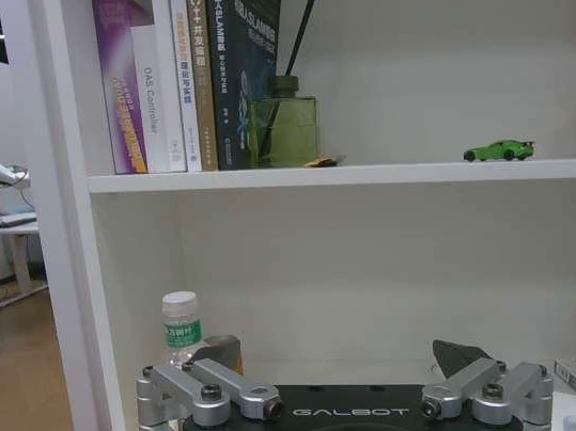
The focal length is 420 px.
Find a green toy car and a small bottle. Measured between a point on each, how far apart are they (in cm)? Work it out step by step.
Green toy car: pixel (508, 149), depth ≈ 49.8 cm
Small bottle: pixel (284, 118), depth ≈ 55.0 cm
Offset across the image ≈ 27.5 cm
Depth offset = 55.0 − 49.8 = 5.2 cm
Distance = √(offset across the image² + depth offset²) = √(27.5² + 5.2²) = 28.0 cm
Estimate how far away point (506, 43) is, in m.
0.624
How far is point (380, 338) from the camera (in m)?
0.741
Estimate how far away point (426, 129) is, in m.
0.660
